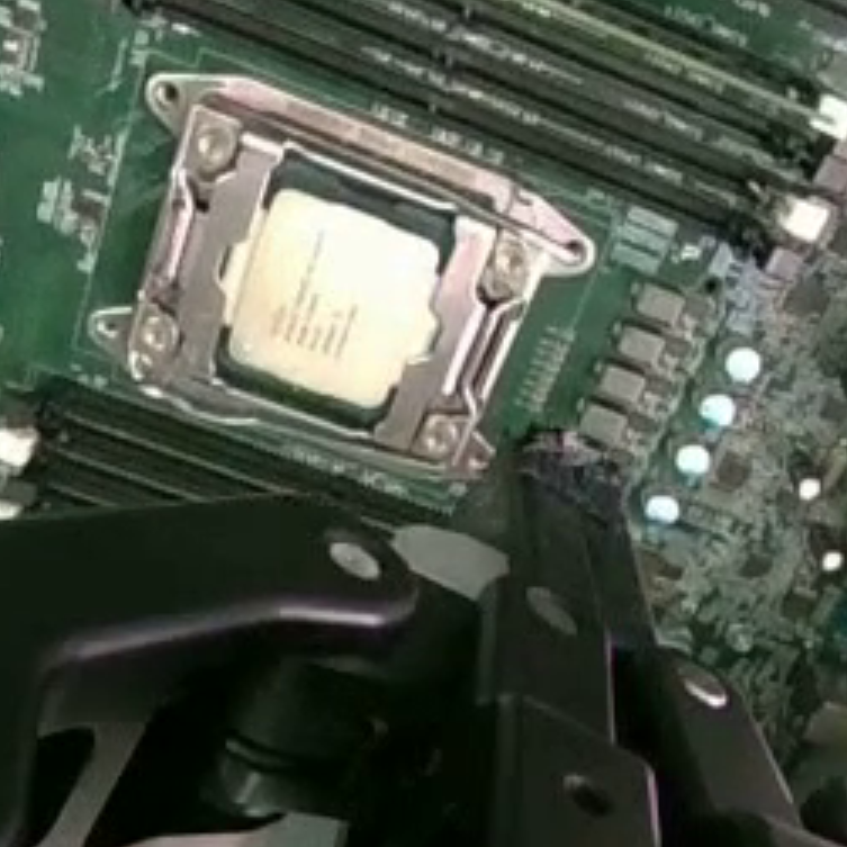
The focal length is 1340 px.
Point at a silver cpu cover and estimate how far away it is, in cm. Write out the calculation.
Pixel: (342, 278)
Endpoints: (278, 423), (386, 129)
Span in the image = sqrt((386 - 278)**2 + (423 - 129)**2) = 313 px
True span ~ 7.2 cm
Distance = focal length * true span / span in the image = 1340 * 7.2 / 313 = 30.8 cm
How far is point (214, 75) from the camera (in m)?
0.281
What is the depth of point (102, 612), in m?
0.093
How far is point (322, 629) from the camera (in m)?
0.105
